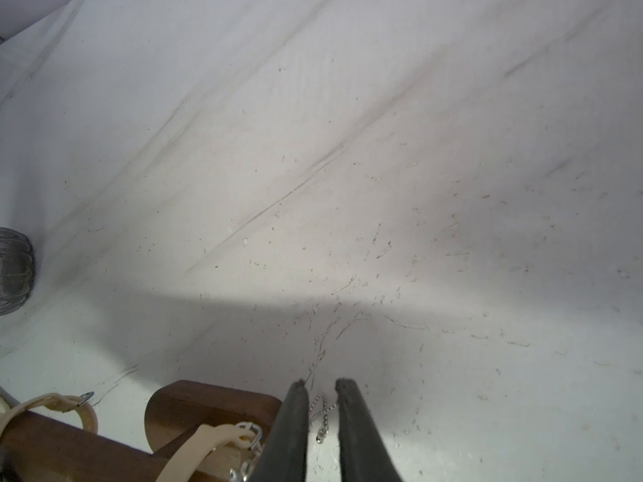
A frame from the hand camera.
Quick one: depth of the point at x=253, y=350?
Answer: Somewhere near 8.0 inches.
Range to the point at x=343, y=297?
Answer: About 7.0 inches from the camera.
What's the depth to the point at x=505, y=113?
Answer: Maybe 5.7 inches.
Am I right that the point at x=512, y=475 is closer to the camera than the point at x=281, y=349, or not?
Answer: Yes
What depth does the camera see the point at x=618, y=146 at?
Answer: 5.0 inches from the camera.
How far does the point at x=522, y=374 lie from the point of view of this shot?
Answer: Estimated at 5.4 inches.
